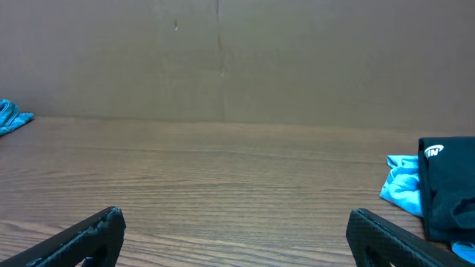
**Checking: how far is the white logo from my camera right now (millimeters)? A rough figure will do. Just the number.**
352

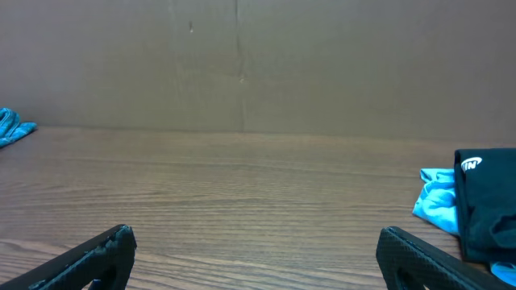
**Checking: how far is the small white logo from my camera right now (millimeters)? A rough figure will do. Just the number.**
346

